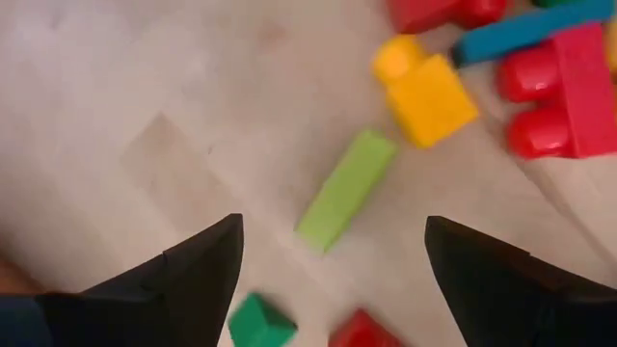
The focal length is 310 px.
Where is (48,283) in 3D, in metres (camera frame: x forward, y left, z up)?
(0.224, 0.191, -0.078)

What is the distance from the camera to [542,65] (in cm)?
15.5

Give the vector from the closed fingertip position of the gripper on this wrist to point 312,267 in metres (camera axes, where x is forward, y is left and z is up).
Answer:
(0.093, 0.009, -0.040)

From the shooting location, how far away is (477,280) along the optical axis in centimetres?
8.0

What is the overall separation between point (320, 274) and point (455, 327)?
0.091m

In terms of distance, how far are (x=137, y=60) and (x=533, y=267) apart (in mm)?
234

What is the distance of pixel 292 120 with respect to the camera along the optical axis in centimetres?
19.7

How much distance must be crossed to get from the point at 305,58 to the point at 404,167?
91mm

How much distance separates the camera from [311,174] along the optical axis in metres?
0.198

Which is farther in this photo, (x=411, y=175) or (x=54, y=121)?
(x=54, y=121)

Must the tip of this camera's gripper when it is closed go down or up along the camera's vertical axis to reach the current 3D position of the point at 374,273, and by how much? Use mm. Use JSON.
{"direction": "down", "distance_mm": 42}

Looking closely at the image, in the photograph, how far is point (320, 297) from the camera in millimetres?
203

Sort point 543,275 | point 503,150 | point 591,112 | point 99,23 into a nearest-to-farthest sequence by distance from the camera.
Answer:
1. point 543,275
2. point 591,112
3. point 503,150
4. point 99,23

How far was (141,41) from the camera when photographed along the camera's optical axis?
0.667ft

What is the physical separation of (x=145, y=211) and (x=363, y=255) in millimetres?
150

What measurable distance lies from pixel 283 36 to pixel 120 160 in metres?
0.138

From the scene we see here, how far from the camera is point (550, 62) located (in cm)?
15.3

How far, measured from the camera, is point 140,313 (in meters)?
0.048

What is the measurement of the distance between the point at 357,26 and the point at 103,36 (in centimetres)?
16.7

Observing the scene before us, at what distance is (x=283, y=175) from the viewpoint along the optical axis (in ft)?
0.656

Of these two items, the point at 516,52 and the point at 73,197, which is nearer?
the point at 516,52

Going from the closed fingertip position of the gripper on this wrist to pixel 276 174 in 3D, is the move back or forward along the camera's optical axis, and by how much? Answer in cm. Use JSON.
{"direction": "forward", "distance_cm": 9.1}

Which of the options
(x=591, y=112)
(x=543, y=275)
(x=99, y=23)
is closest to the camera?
(x=543, y=275)

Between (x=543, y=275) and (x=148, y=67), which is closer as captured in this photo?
(x=543, y=275)

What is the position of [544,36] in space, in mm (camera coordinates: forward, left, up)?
(154, -116, 70)

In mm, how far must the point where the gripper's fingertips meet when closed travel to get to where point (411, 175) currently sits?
98

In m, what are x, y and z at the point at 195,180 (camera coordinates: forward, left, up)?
(0.206, 0.077, -0.003)
